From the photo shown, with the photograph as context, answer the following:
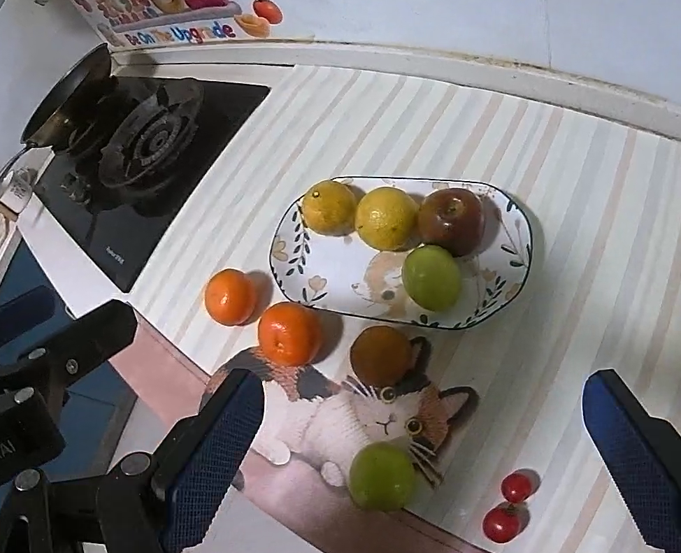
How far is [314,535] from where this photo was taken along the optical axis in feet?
1.197

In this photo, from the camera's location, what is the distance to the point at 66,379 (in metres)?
0.124

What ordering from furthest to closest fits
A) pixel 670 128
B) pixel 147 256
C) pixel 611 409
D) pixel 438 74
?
1. pixel 147 256
2. pixel 438 74
3. pixel 670 128
4. pixel 611 409

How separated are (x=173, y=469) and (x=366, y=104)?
57.2cm

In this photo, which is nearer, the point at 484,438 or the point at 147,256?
the point at 484,438

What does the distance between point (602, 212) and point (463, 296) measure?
6.79 inches

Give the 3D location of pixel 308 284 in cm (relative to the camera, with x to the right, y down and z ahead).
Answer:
(-3.5, 0.8, 47.0)

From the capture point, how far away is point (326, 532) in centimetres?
36.3

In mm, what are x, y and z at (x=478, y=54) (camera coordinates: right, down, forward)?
(165, -280, 473)

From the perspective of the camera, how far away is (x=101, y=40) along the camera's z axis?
1.039m

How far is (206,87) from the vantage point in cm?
76.6

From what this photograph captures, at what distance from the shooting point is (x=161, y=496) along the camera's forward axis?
0.241 ft

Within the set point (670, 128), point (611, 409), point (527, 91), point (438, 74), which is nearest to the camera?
point (611, 409)

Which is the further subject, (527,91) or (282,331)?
(527,91)

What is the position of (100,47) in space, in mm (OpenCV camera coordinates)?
(-631, -543, 850)

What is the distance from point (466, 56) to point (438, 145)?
0.418 feet

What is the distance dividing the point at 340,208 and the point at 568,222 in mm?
236

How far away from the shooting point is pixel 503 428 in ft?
1.122

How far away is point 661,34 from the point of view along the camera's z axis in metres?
0.286

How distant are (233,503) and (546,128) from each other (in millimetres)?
1336

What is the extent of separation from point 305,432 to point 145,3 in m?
0.906

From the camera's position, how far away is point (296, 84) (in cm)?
65.7

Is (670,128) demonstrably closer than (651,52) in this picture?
No
